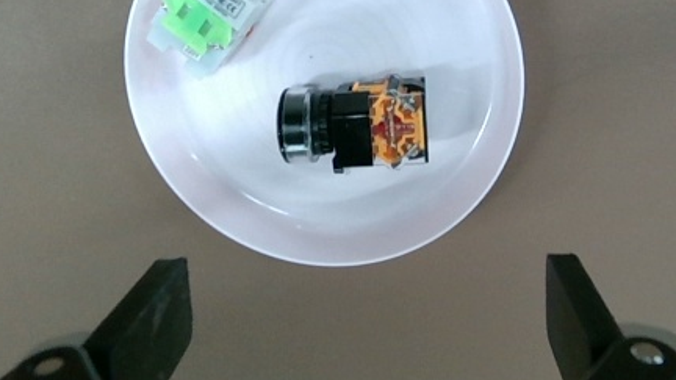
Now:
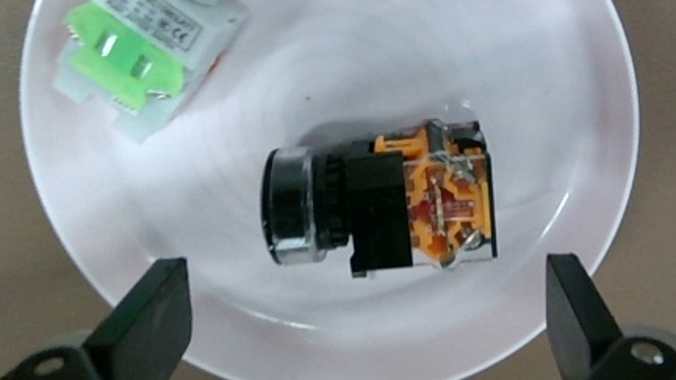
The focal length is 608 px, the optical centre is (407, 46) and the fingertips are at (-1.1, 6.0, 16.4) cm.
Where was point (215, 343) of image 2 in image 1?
[242, 223]
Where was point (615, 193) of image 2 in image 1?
[511, 125]
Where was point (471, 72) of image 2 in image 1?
[420, 43]
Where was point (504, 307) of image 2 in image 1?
[437, 203]
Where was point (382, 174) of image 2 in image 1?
[355, 104]
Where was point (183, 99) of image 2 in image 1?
[230, 51]
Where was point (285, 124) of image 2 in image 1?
[295, 72]
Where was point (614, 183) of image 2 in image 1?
[510, 119]
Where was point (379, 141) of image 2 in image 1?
[356, 85]
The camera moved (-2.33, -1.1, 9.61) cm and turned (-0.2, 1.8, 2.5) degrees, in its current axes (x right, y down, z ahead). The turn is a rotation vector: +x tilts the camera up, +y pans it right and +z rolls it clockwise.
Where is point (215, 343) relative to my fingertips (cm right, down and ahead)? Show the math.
Match in image 1: (242, 223)
Lens distortion: small
Corrected for the turn = (242, 223) rotated by (0.2, -1.8, -2.5) degrees = (229, 230)
Parallax in y = 230 - 343 = -113 px
Pixels from centre = 230 - 46 = 184 px
Depth = (focal length * move down - pixels from centre * move ahead) / parallax = (608 * (-1.1) - 184 * 9.61) / (-113) = (-668.8 - 1768.24) / (-113) = -2437.04 / (-113) = 21.6 cm
Right of the camera ~ -6.9 cm
Down from the camera ~ 10.7 cm
Offset = (right, down, depth) - fingertips = (-6.9, 10.7, 21.6) - (-1.1, 6.0, 16.4) = (-5.8, 4.7, 5.2) cm
Would the fingertips close on that exact spot? no
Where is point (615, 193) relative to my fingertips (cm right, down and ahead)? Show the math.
Match in image 1: (511, 125)
Lens distortion: small
Corrected for the turn = (511, 125) rotated by (0.2, -1.8, -2.5) degrees = (495, 118)
Parallax in x = 495 - 615 = -120 px
Pixels from centre = 495 - 407 = 88 px
Depth = (focal length * move right - pixels from centre * move ahead) / parallax = (608 * (-2.33) - 88 * 9.61) / (-120) = (-1416.64 - 845.68) / (-120) = -2262.32 / (-120) = 18.9 cm
Right of the camera = (x - centre x) * depth / focal length = (615 - 407) * 18.9 / 608 = 6.5 cm
Down from the camera = (y - centre y) * depth / focal length = (193 - 46) * 18.9 / 608 = 4.6 cm
Offset = (right, down, depth) - fingertips = (6.5, 4.6, 18.9) - (-1.1, 6.0, 16.4) = (7.6, -1.4, 2.5) cm
Would the fingertips close on that exact spot? no
